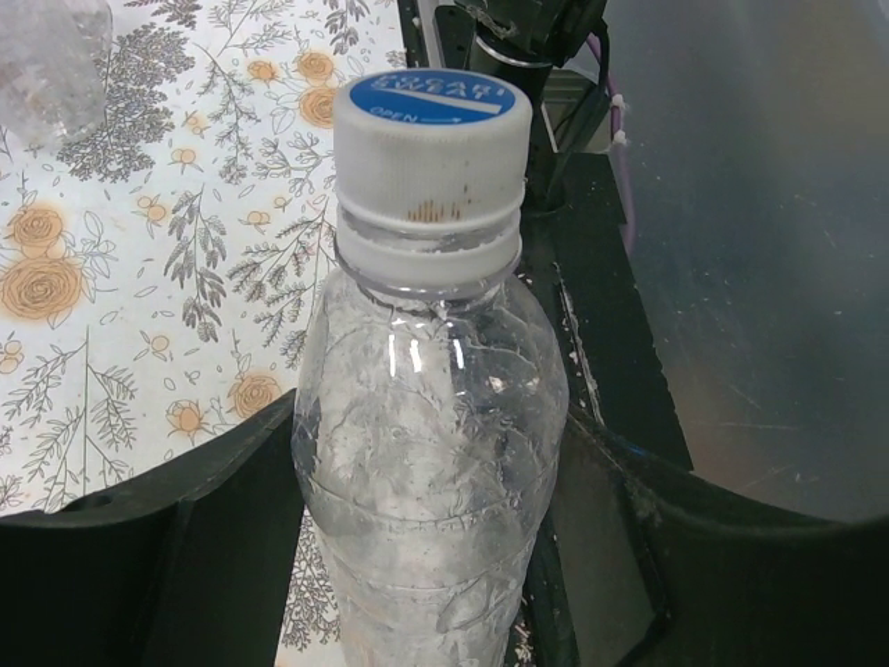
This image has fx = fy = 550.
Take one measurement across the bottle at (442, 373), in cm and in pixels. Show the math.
Physical size ≈ 5.5 cm
Edges: (304, 355), (567, 390)
Size in pixels = sqrt((567 - 304)^2 + (390 - 355)^2) = 265 px
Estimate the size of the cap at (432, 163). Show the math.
Physical size ≈ 3.5 cm
Edges: (432, 70), (432, 288)
Size in pixels = 288 - 70 = 218 px
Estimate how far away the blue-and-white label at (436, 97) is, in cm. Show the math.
Physical size ≈ 2.4 cm
Edges: (350, 97), (514, 97)
Size in pixels = 514 - 350 = 164 px
Distance from the camera = focal length * physical size / size in pixels = 550 * 2.4 / 164 = 8.0 cm
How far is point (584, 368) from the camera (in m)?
0.350
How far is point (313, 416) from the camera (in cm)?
10.6
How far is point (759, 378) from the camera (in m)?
0.370
